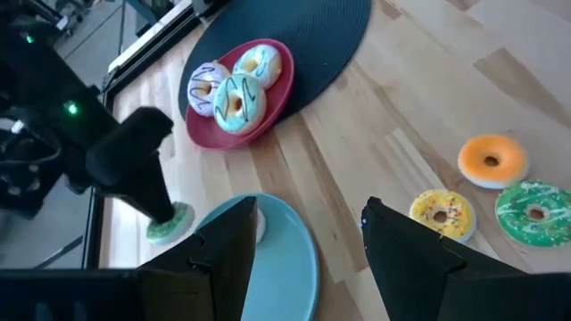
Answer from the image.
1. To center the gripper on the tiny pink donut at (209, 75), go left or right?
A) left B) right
A
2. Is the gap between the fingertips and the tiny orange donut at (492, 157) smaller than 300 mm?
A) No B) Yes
B
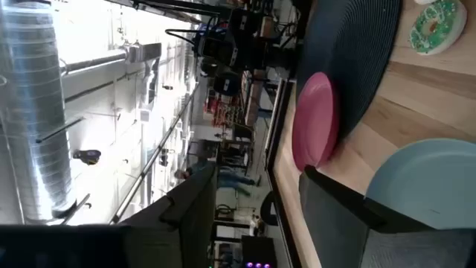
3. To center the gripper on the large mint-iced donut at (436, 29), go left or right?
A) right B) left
A
